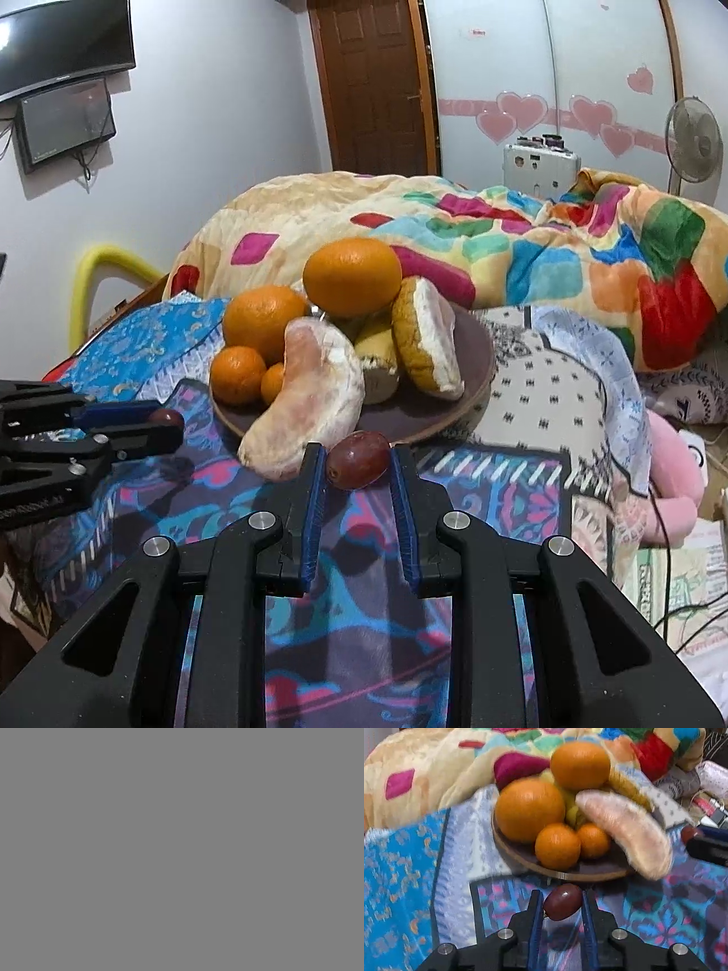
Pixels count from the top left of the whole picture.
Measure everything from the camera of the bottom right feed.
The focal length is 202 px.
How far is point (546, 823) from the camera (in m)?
0.17
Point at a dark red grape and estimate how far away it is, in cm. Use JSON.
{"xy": [562, 901], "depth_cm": 11.6}
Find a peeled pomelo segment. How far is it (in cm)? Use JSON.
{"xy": [628, 833], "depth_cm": 15.7}
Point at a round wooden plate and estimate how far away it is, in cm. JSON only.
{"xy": [529, 863], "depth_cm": 16.3}
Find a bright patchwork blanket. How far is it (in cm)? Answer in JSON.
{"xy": [497, 742], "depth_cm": 42.4}
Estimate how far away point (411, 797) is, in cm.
35.3
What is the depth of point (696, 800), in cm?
68.7
